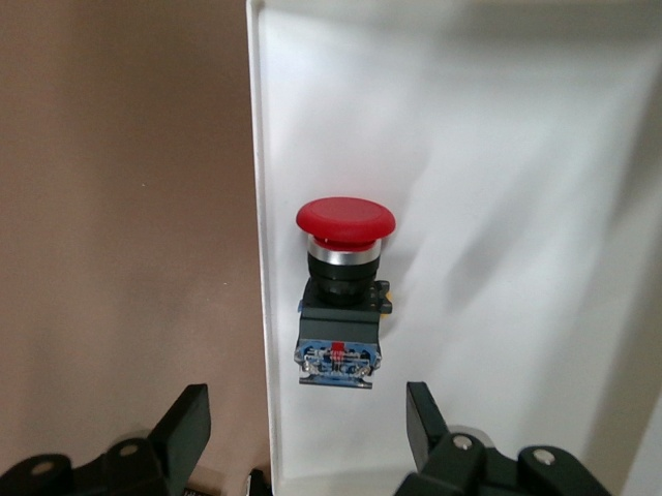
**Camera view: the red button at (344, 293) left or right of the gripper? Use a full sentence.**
Measured against the claw, the red button at (344, 293) lies right.

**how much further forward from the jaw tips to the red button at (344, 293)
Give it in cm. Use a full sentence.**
In the gripper's forward direction, the gap from the tips to the red button at (344, 293) measures 1 cm.

